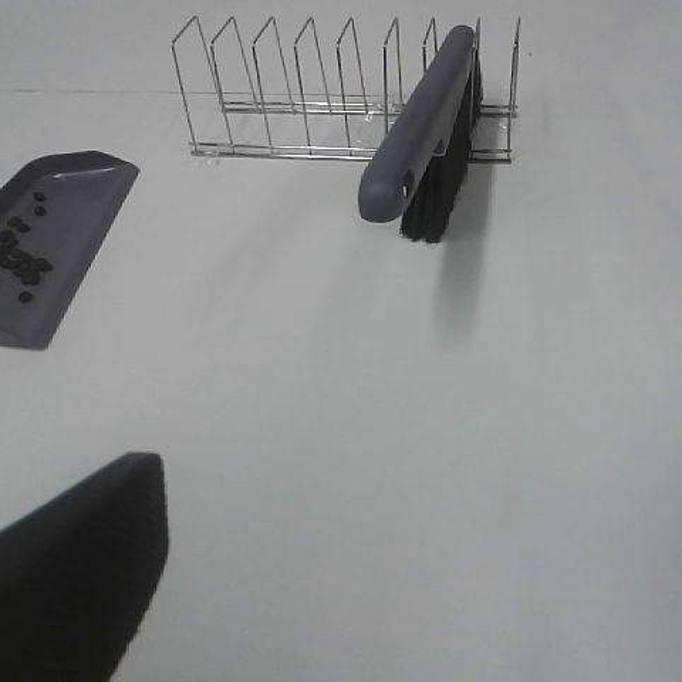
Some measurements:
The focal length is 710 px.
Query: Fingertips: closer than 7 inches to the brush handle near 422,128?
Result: no
